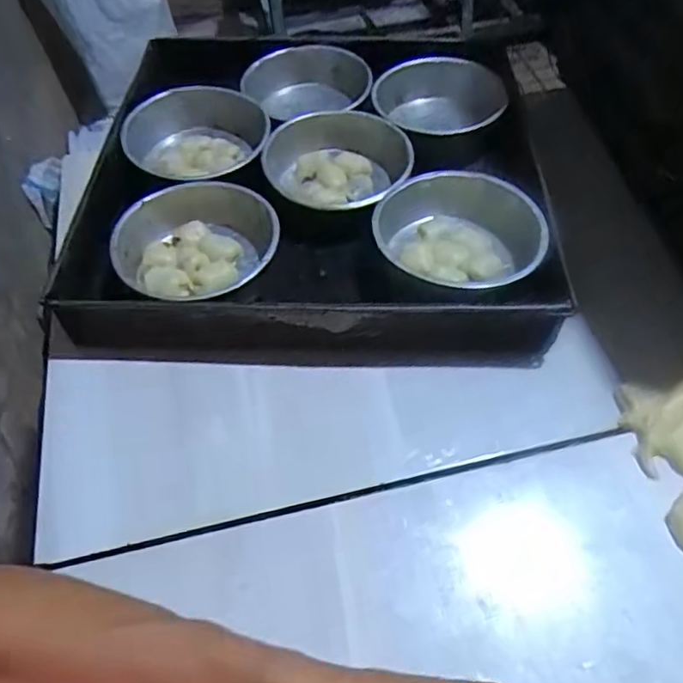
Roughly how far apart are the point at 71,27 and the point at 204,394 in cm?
182.6

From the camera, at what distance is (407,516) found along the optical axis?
0.441 metres

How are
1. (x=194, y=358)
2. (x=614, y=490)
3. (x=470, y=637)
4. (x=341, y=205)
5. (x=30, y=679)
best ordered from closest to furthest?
(x=30, y=679) → (x=470, y=637) → (x=614, y=490) → (x=194, y=358) → (x=341, y=205)

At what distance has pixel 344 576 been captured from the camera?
42.1cm

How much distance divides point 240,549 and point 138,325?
209 mm

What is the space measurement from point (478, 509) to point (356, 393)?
0.507 ft

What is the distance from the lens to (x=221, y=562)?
0.429 m

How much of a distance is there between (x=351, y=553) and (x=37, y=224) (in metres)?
1.257

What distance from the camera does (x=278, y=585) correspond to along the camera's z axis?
421 millimetres

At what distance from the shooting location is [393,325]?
1.640 feet

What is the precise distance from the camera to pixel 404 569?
0.423 meters

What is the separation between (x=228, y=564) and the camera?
42.9cm

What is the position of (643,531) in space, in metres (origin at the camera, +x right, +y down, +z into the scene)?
(0.225, 0.142, 0.429)

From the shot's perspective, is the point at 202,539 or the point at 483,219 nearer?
the point at 202,539

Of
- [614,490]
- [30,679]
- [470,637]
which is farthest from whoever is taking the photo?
[614,490]

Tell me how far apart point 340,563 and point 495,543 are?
0.380 ft

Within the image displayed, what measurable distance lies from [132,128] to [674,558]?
0.711 m

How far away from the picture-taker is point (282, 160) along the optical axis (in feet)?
2.165

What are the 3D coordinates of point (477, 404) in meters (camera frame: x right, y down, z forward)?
(0.126, 0.058, 0.534)

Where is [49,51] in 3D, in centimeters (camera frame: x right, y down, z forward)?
(-99.4, -98.8, 198.0)

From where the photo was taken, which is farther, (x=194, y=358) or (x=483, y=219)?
(x=483, y=219)

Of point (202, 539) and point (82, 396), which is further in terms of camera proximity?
point (82, 396)

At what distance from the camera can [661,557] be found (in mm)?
418
